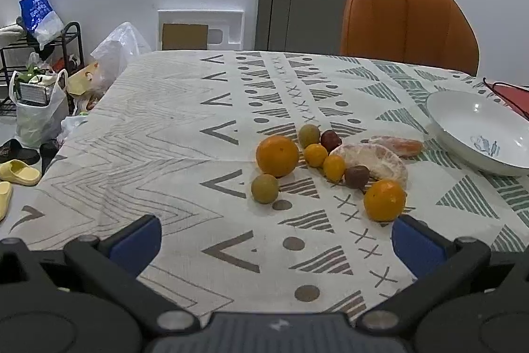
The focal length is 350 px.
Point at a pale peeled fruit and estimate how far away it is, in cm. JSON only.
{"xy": [385, 165], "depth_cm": 36.2}
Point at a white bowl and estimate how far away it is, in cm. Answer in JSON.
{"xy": [482, 131], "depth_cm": 47.3}
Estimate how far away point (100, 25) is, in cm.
167.6
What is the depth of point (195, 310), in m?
0.211
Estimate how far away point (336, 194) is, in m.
0.338
